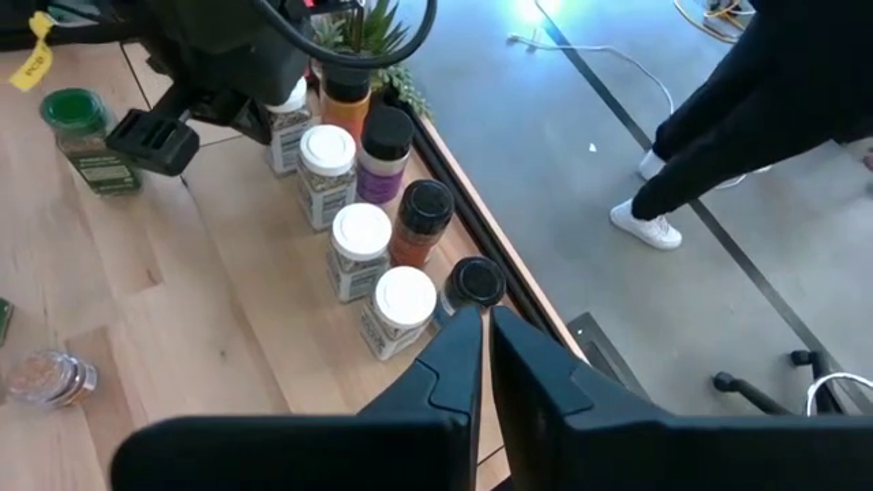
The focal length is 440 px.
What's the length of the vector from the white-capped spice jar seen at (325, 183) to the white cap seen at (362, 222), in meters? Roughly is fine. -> 0.06 meters
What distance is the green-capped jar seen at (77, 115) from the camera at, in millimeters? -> 370 millimeters
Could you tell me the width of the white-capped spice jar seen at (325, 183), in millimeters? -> 47 millimeters
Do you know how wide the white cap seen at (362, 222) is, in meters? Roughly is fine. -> 0.04 meters
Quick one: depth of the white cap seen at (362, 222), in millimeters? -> 339 millimeters
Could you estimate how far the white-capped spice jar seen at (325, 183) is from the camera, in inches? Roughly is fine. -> 15 inches
